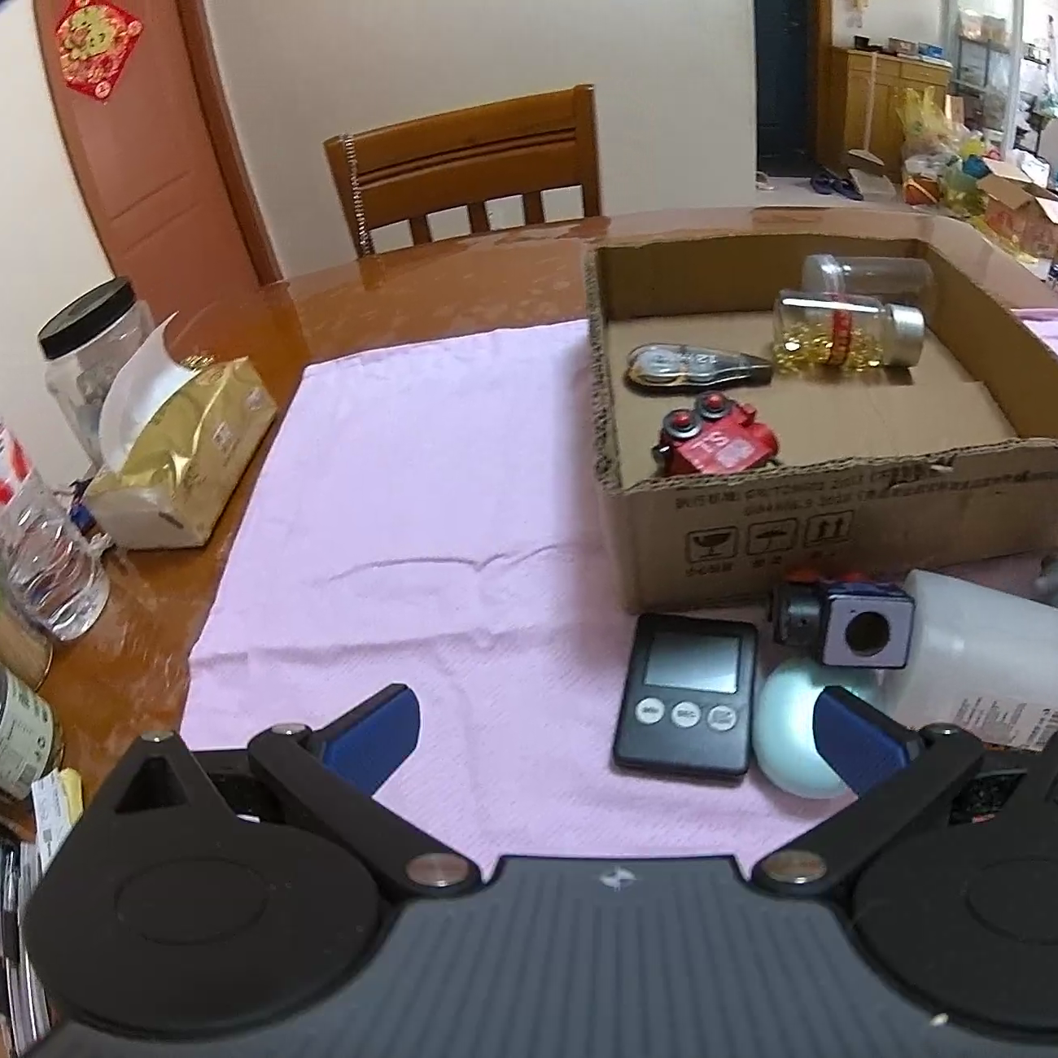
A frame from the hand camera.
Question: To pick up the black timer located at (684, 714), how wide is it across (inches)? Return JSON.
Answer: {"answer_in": 2.0}

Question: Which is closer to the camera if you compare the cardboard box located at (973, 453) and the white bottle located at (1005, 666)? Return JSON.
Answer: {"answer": "white bottle"}

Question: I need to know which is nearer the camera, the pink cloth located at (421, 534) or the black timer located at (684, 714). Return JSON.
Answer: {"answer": "black timer"}

